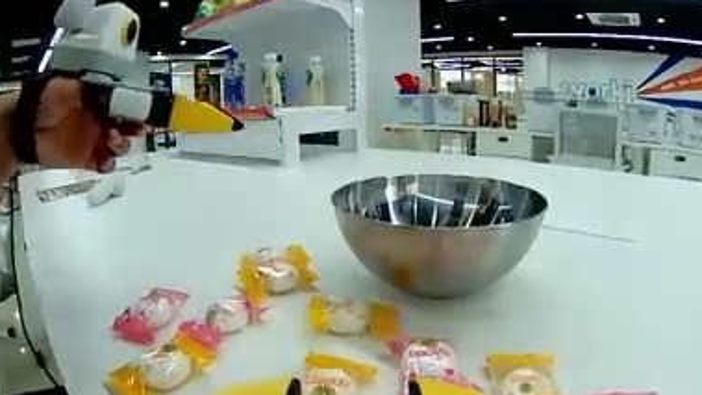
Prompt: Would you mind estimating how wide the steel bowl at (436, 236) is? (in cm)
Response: 15.6 centimetres

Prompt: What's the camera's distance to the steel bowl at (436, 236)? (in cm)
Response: 26.8 centimetres

